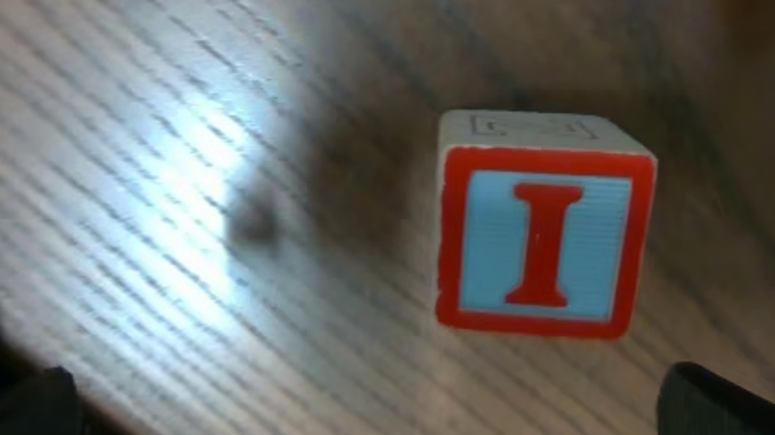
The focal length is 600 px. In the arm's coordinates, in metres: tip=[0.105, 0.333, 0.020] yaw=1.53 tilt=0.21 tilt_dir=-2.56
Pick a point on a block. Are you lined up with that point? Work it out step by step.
Block: at (545, 176)
Spot straight below the gripper: (379, 317)
Offset right in the picture ≈ 0.026 m
Offset up in the picture ≈ 0.039 m
Picture right, in the arm's axes = (cos(yaw), sin(yaw)) = (cos(1.53), sin(1.53)) = (0.041, 0.999)
Picture up, in the arm's axes = (-sin(yaw), cos(yaw)) = (-0.999, 0.041)
Move = offset right × picture right + offset up × picture up = 0.026 × (0.041, 0.999) + 0.039 × (-0.999, 0.041) = (-0.038, 0.028) m
Target = tip + move = (0.105, 0.333) + (-0.038, 0.028) = (0.067, 0.361) m
Distance to move = √((-0.038)² + 0.028²) = 0.047 m
Lined up (within 0.02 m)? 0.047 ≥ 0.02, so no
